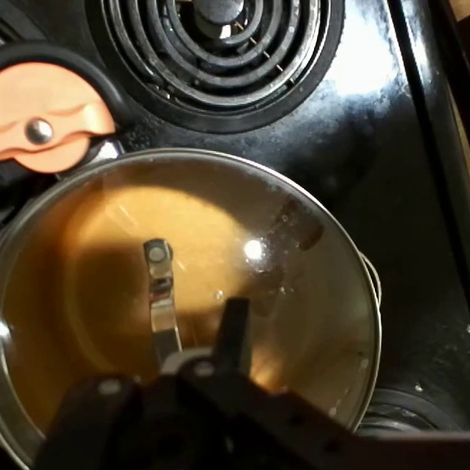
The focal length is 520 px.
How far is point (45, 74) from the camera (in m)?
0.24
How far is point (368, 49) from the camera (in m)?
0.40
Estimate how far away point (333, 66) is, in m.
0.40
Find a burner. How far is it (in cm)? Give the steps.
Location: (219, 61)
Edge pixels: (109, 66), (327, 66)
Size in pixels = 327 - 109 = 218 px
True size ≈ 16.0 cm
Depth = focal length * true size / size in pixels = 520 * 16.0 / 218 = 38.2 cm
